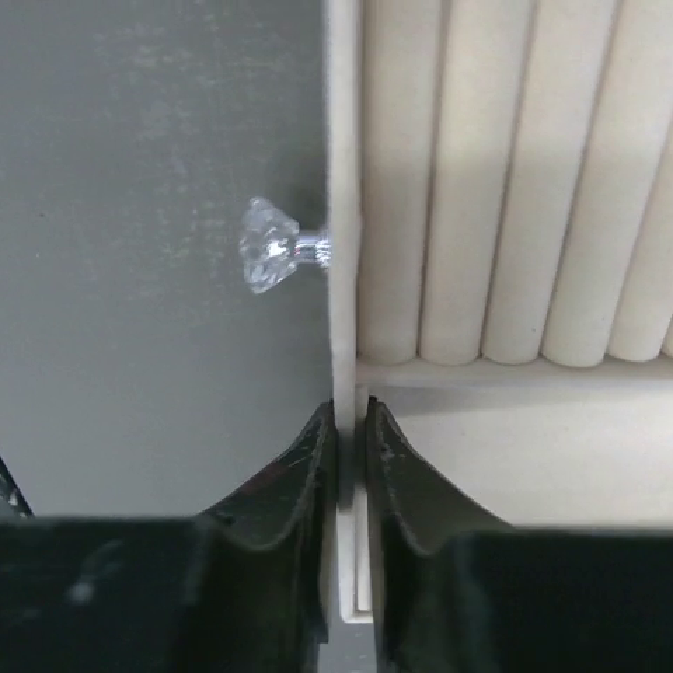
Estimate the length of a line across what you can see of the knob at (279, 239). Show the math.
Actual span ≈ 1.8 cm
Edge pixels: (265, 199), (291, 272)
Span in the image = sqrt((291 - 265)^2 + (272 - 199)^2) = 77 px
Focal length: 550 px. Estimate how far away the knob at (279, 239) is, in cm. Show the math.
Distance from the camera = focal length * actual span / span in the image = 550 * 1.8 / 77 = 12.9 cm
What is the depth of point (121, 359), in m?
0.145
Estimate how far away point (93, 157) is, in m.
0.117
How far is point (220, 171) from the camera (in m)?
0.120
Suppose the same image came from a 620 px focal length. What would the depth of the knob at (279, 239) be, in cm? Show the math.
Distance from the camera = focal length * actual span / span in the image = 620 * 1.8 / 77 = 14.5 cm
